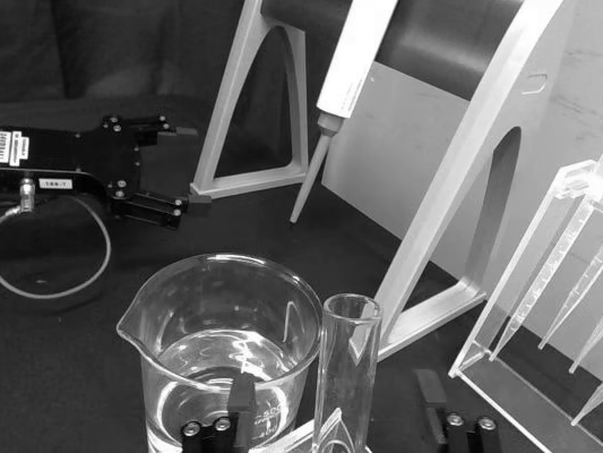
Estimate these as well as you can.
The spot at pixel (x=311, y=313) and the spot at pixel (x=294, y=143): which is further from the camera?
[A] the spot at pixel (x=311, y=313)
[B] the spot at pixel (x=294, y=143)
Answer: B
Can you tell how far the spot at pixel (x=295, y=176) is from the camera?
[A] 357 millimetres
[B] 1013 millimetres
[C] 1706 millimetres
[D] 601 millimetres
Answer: D
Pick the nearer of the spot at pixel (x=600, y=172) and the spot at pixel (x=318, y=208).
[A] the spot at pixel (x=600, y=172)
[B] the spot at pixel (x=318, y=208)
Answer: A
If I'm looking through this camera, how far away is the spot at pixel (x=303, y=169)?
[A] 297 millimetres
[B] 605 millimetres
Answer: B
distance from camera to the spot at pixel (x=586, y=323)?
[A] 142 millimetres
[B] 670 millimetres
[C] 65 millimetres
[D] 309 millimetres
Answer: B
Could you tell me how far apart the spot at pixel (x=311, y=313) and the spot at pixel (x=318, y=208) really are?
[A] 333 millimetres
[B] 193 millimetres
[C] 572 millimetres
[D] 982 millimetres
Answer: A
